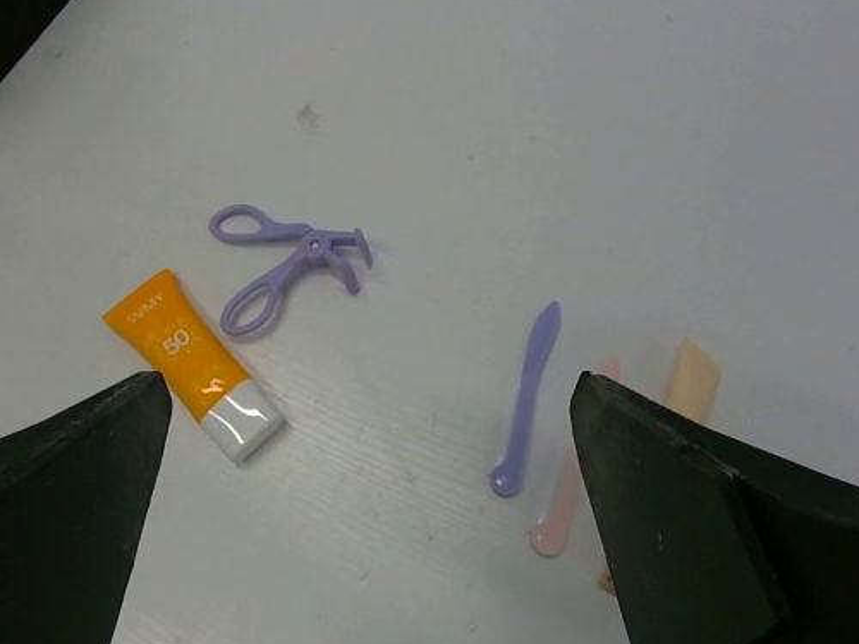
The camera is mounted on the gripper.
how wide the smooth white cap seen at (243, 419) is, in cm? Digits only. 3.3
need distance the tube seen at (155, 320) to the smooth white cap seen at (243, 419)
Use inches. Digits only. 3.0
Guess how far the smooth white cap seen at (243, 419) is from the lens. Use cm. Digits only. 34.0
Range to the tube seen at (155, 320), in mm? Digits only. 365
